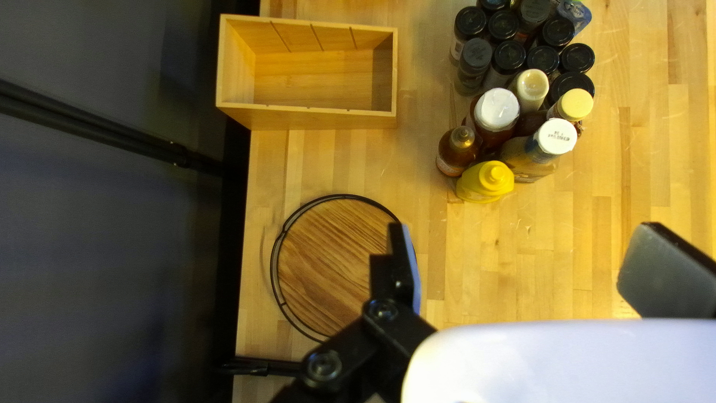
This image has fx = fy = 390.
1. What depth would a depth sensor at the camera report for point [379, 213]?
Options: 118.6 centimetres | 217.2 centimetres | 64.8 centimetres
64.8 centimetres
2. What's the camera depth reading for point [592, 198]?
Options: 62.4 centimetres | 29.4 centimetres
62.4 centimetres
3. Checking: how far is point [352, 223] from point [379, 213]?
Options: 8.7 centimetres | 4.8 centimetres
4.8 centimetres
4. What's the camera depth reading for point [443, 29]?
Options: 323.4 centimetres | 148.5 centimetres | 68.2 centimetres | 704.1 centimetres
68.2 centimetres
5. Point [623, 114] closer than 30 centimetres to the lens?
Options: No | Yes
No
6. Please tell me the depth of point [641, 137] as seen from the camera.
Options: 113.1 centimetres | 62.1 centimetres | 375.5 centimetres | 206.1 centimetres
62.1 centimetres
